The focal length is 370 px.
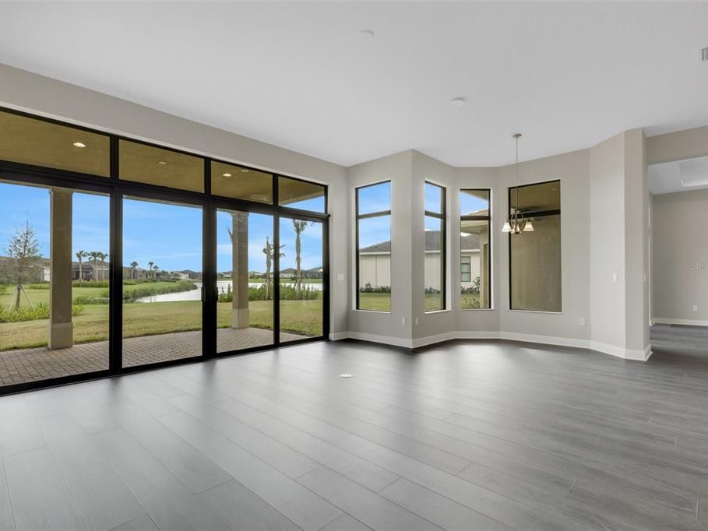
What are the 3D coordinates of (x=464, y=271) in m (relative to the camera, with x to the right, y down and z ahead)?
(2.08, 0.11, 7.11)

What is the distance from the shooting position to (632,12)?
2951mm

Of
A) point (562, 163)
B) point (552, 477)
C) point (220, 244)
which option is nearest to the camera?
point (552, 477)

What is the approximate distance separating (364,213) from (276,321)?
2535 mm

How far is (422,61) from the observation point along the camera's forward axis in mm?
3564

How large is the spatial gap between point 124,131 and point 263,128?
1718 mm

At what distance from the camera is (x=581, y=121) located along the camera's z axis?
5053mm

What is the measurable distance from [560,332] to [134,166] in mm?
6897

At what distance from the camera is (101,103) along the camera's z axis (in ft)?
13.2

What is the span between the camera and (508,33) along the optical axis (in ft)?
10.4

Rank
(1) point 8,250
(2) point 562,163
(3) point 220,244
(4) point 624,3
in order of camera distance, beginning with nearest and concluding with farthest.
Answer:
(4) point 624,3 → (1) point 8,250 → (3) point 220,244 → (2) point 562,163

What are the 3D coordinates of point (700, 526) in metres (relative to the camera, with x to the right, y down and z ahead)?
(1.61, 1.22, 1.81)

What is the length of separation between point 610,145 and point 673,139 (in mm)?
753

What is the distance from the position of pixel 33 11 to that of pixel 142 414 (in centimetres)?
334

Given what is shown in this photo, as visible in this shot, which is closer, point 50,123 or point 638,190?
point 50,123

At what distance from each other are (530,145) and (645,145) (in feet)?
4.90

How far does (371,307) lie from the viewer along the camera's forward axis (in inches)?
265

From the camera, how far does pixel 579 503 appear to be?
1.96 meters

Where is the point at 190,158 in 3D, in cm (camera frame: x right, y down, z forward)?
(-223, -145, 493)

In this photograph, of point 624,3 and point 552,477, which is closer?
point 552,477

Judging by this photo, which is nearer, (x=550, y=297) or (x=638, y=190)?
(x=638, y=190)

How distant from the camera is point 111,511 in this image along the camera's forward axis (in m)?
1.78

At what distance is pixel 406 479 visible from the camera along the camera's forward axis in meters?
2.14
